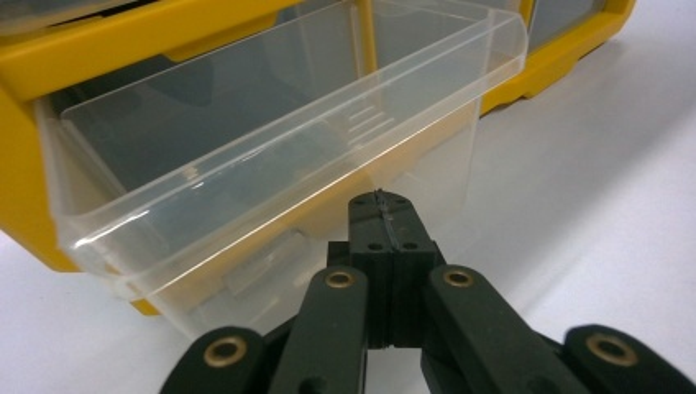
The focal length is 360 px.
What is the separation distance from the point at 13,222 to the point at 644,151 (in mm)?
283

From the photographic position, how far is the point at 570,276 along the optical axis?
0.153 m

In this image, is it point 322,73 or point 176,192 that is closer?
point 176,192

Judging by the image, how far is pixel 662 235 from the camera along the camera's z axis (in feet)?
0.530

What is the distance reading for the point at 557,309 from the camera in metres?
0.143

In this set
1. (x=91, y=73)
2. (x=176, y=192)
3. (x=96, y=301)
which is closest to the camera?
(x=176, y=192)

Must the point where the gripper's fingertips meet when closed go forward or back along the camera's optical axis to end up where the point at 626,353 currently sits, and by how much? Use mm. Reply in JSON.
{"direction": "back", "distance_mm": 60}

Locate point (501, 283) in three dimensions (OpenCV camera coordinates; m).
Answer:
(0.067, 0.037, 0.155)

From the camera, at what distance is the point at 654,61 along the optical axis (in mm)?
267

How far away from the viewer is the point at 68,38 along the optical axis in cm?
9.1

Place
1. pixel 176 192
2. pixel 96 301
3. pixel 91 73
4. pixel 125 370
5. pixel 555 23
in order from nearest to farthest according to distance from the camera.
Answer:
1. pixel 176 192
2. pixel 91 73
3. pixel 125 370
4. pixel 96 301
5. pixel 555 23

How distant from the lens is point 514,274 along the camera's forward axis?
157 mm

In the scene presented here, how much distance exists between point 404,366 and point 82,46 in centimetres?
14.3

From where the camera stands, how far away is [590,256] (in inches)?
6.22

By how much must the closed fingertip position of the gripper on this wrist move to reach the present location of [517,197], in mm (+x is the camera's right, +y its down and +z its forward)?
(81, -7, 75)

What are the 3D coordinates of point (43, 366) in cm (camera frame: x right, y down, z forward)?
(-13.0, 7.2, 15.1)

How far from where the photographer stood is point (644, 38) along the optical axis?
0.966 ft

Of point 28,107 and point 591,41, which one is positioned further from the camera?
point 591,41

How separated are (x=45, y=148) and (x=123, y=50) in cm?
3.4

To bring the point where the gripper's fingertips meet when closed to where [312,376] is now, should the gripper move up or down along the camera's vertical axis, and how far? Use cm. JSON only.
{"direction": "down", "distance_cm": 1.6}

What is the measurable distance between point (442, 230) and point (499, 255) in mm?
29

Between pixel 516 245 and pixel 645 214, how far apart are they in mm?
67

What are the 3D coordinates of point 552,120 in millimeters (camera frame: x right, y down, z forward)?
(134, -50, 232)

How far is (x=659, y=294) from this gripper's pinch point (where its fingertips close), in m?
0.123

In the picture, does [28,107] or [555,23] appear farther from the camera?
[555,23]

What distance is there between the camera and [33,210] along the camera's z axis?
0.100 metres
